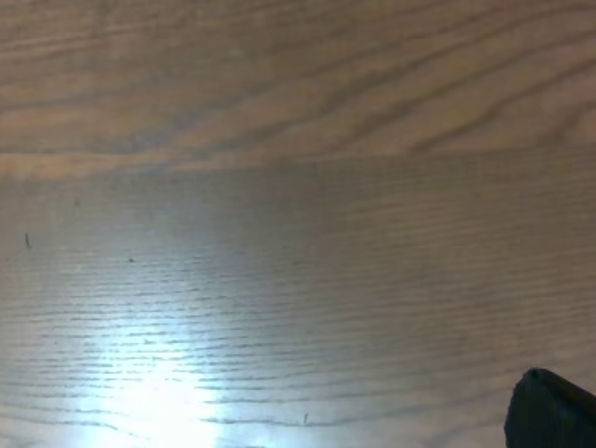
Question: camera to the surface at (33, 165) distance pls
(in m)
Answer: 0.311 meters.

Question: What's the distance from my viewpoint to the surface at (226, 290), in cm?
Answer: 32.4 centimeters.

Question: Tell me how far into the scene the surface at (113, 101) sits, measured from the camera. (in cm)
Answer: 30.5 centimeters.

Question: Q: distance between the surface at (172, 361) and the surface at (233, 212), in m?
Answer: 0.106 meters.

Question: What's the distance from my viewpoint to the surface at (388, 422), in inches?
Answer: 13.3 inches.

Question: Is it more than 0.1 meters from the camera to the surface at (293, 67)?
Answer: Yes.

